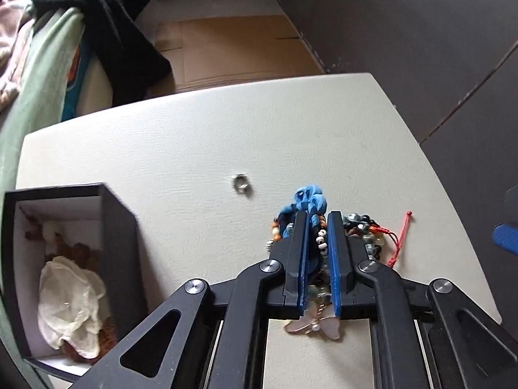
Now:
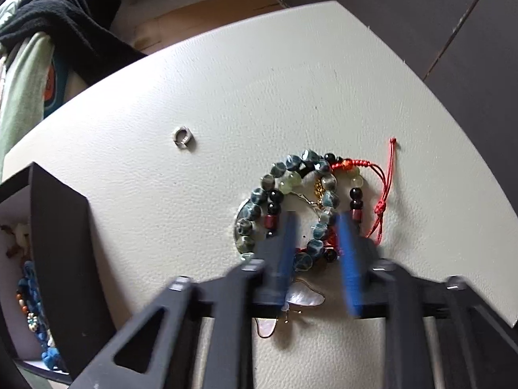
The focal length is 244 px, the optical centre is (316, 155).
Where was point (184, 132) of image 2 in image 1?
[242, 179]
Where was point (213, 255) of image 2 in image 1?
hidden
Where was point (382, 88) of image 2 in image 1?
[398, 165]
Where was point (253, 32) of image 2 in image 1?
[301, 92]
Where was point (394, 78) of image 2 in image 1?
[409, 157]
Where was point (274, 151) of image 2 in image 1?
hidden
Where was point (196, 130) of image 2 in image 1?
[251, 178]
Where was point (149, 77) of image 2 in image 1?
[204, 114]
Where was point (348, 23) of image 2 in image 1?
[378, 98]
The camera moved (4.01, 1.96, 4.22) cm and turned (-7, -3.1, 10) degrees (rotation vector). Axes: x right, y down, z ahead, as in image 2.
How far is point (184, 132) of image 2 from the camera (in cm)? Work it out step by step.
In image 1: (242, 179)
Lens distortion: too large to triangulate
Depth by eye ≈ 14.4 cm
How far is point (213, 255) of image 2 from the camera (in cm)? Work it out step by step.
In image 1: hidden, so can't triangulate
Depth by eye ≈ 11.6 cm
